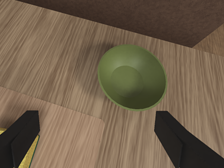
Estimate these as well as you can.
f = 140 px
remaining end effector advance to the bowl @ [132, 77]: 145 mm.
required lateral move for the bowl @ [132, 77]: Right.
